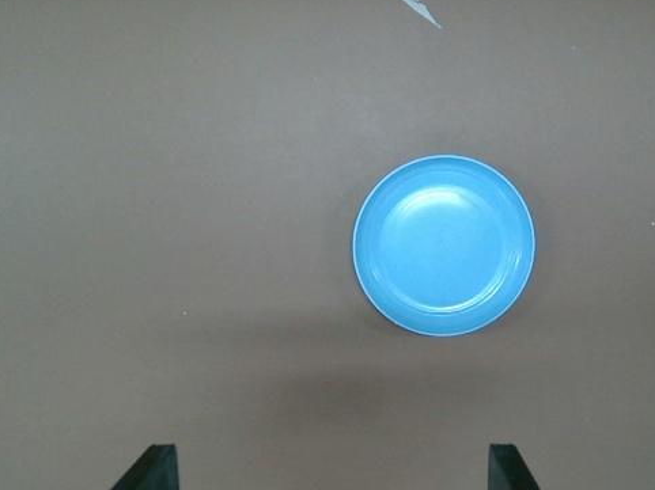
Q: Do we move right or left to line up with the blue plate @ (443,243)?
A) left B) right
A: B)
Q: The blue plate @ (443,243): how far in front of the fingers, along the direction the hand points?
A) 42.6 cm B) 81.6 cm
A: A)
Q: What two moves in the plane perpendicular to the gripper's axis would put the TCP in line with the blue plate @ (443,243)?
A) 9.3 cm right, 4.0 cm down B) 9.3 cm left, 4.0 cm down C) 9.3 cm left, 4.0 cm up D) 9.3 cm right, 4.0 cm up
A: D)
